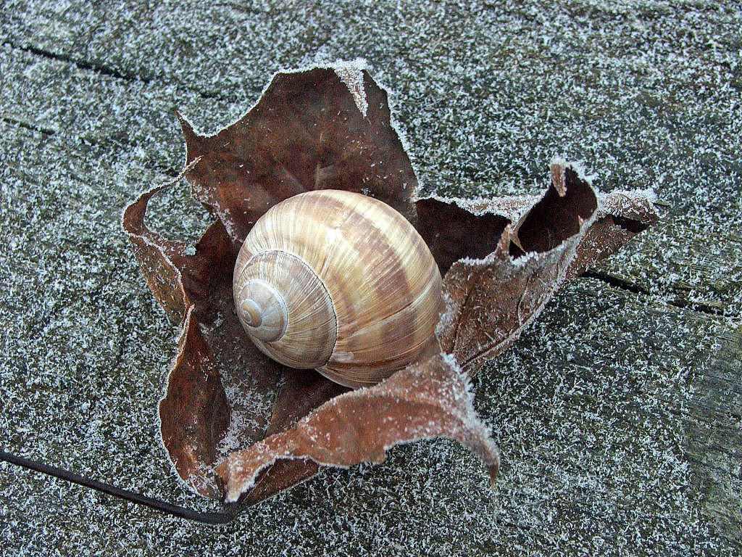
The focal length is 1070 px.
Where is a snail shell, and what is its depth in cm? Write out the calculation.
Position in the image: (338, 287)
Opposite edges: (242, 246), (433, 329)
Span in the image = √((433 - 242)² + (329 - 246)²) = 208 px
True span ≈ 3.6 cm
Distance = focal length · true span / span in the image = 1070 · 3.6 / 208 = 18.5 cm
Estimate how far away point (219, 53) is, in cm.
22.9
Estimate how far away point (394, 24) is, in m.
0.228
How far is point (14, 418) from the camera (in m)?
0.214
